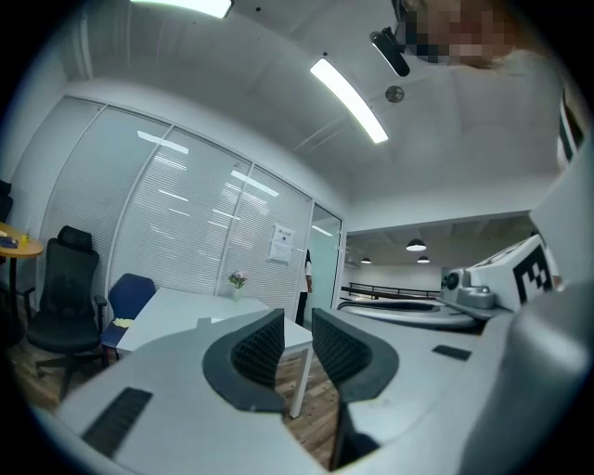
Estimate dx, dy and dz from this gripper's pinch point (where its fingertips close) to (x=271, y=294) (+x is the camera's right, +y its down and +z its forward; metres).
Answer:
(-0.347, 0.632, 1.542)

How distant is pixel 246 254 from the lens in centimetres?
150.8

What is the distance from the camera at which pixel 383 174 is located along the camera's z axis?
2.470 metres

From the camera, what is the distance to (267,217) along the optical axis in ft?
5.607

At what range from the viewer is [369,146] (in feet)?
7.135

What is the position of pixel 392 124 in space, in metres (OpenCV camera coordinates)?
(1.544, -1.907, 1.646)

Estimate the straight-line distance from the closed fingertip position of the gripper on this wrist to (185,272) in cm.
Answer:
148.0

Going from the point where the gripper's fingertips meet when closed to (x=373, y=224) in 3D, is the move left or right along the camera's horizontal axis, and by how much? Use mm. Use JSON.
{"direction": "right", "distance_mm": 1380}

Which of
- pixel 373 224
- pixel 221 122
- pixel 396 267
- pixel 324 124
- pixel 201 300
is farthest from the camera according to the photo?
pixel 396 267

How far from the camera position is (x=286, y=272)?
181.9cm

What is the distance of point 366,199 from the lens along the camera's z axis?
266.4 centimetres

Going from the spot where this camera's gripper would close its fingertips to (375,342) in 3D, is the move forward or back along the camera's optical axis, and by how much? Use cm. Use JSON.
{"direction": "back", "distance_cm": 5.7}

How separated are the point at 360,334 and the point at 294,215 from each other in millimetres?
1965

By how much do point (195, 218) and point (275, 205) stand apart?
96.5 cm

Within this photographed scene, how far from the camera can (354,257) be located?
539.5 centimetres

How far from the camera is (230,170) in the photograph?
142.7 centimetres

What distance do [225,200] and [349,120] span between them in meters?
2.216

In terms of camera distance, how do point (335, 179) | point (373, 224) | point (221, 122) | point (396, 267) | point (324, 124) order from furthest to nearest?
1. point (396, 267)
2. point (335, 179)
3. point (373, 224)
4. point (324, 124)
5. point (221, 122)

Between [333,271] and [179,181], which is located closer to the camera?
[179,181]

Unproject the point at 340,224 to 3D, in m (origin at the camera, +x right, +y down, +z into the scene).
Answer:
(0.848, -0.303, 2.771)

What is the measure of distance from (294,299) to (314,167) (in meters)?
2.208

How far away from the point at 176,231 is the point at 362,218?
2.887m

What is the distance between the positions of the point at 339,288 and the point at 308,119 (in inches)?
120.32

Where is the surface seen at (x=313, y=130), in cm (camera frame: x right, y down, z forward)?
(25.4, -191.4, 205.5)

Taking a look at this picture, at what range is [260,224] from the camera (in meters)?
1.639
